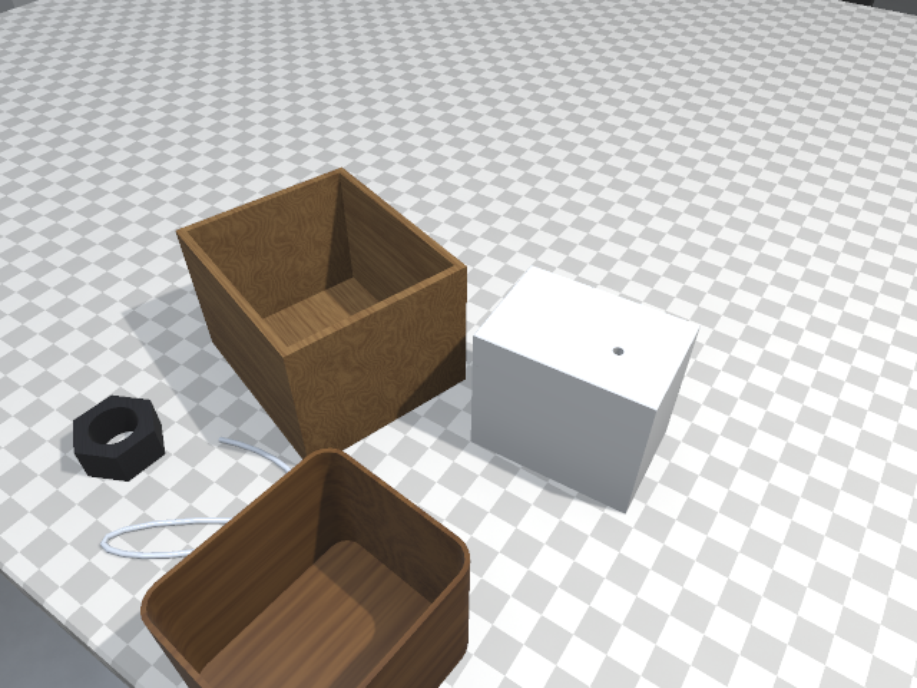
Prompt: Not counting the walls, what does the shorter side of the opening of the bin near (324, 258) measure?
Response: 9.4 centimeters

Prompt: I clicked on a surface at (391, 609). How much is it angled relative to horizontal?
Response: 0°

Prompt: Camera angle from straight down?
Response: 45°

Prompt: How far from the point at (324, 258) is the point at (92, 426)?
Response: 16.4 centimeters

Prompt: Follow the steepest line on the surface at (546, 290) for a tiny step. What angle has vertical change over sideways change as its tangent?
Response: 0°

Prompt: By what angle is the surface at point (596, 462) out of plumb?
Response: 0°

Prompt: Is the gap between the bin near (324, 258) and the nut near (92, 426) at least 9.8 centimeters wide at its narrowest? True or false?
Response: false

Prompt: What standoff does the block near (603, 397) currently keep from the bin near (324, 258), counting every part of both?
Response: 2.5 centimeters

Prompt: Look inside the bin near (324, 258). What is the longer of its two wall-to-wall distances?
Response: 11.0 centimeters

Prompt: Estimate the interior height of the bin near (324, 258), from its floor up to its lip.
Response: 7.9 centimeters

